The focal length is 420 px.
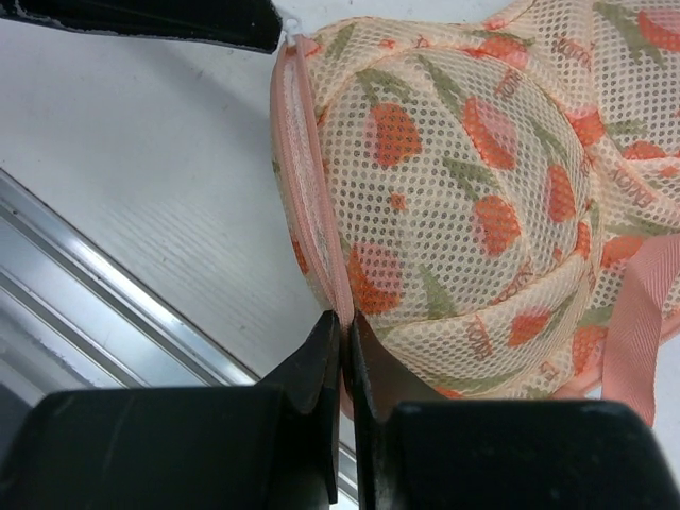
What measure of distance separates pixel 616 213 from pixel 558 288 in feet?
0.196

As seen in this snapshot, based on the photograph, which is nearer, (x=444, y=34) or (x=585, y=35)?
(x=444, y=34)

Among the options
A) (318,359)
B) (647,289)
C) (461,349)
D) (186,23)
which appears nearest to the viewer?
(318,359)

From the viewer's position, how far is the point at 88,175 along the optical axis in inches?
9.25

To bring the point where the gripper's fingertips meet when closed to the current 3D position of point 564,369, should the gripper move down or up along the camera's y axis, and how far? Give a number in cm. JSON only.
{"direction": "down", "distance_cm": 3.2}

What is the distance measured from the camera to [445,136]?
0.144 meters

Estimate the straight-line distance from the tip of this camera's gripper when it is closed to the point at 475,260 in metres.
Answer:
0.049

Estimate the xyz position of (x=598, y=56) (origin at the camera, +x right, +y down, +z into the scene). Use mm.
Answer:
(115, -94, 189)

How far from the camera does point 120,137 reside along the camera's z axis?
23.5cm

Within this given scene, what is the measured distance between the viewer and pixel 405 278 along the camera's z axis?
14.5cm

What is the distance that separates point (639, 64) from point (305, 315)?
203 mm

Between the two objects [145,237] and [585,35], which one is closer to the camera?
[585,35]

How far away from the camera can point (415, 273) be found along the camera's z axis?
14.5 cm

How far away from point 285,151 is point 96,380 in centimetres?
18.5

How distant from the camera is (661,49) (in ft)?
0.611

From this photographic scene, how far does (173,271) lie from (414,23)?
175 millimetres

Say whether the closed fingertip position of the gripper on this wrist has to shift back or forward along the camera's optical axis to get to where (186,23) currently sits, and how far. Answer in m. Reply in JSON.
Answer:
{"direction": "back", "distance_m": 0.020}

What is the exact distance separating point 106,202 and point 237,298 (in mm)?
92

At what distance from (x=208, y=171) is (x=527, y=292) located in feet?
0.584

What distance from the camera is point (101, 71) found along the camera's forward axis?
236 millimetres

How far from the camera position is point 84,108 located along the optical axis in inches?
9.26

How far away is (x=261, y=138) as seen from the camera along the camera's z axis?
0.776ft

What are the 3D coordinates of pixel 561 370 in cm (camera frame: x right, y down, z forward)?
(9.8, 5.0, 19.1)

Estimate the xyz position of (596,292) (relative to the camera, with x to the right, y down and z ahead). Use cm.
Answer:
(11.3, 1.4, 18.8)

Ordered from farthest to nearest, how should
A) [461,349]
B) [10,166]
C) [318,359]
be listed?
[10,166]
[461,349]
[318,359]

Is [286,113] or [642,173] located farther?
[642,173]

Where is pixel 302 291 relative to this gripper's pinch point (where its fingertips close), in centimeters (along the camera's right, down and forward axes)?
(-2.5, -0.1, 8.7)
